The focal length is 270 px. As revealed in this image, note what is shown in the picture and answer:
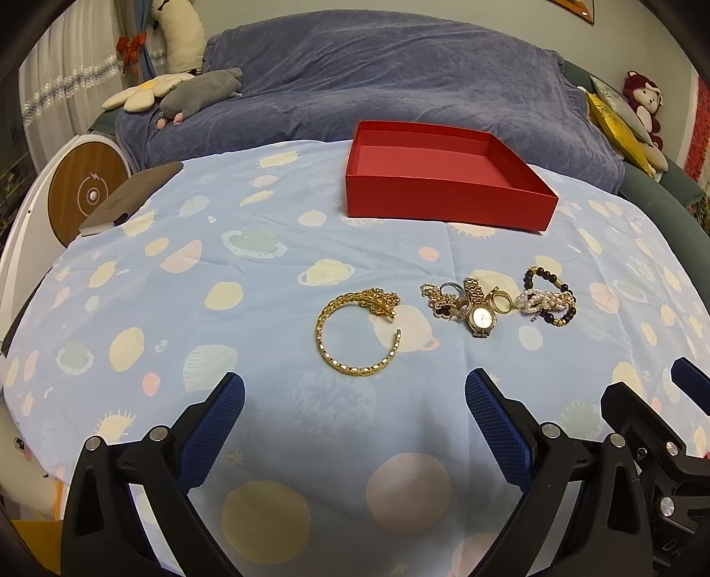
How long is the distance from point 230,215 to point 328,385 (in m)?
0.238

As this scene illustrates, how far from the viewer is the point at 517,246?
257 millimetres

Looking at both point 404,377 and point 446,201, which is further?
point 446,201

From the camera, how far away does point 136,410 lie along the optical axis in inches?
5.53

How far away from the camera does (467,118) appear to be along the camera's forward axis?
727 millimetres

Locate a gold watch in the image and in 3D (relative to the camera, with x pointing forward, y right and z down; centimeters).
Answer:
(479, 310), at (19.1, 9.1, 0.9)

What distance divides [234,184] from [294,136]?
58.7 cm

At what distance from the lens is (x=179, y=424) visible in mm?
70

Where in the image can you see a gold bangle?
(355,337)

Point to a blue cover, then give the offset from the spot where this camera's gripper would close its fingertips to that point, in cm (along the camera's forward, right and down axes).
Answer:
(400, 80), offset (77.8, 19.1, -98.1)

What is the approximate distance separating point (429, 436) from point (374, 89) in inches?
45.88

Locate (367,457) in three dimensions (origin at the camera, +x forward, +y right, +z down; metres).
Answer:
(0.135, 0.006, 0.089)

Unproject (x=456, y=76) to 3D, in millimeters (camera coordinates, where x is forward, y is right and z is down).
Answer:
(880, 452, -1006)

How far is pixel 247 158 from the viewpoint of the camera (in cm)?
41.3

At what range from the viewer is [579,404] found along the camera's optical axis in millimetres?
143

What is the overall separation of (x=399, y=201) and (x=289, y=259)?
12.3 centimetres

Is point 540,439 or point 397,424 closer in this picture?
point 540,439

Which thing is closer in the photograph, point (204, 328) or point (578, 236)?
point (204, 328)

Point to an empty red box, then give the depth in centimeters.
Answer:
[447,186], 24.5 centimeters

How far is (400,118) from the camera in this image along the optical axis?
744 mm

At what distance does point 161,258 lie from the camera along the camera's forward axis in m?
0.249
